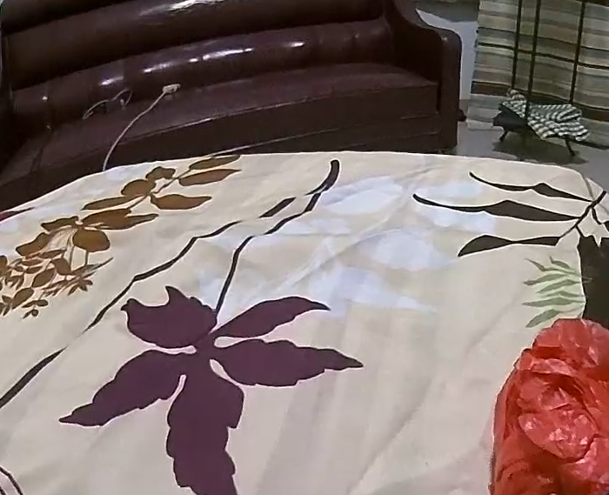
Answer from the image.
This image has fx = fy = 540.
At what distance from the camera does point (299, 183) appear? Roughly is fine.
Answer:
43 centimeters.
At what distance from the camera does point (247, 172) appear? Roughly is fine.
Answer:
48 centimeters.
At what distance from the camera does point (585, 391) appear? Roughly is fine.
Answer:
14 centimeters.
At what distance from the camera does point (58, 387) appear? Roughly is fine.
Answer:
23 centimeters.
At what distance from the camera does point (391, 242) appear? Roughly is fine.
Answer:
30 centimeters.
